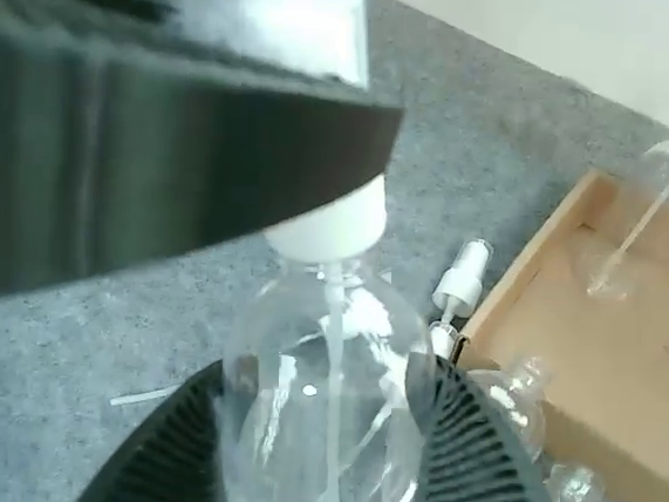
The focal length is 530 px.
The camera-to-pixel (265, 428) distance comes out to 10 cm.
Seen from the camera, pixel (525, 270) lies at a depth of 28 cm.
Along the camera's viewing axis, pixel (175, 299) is 31 cm out.
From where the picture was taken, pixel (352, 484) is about 11 cm away.
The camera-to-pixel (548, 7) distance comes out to 42 cm.
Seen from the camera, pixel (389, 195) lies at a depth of 38 cm.
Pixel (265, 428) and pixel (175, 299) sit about 22 cm from each other.
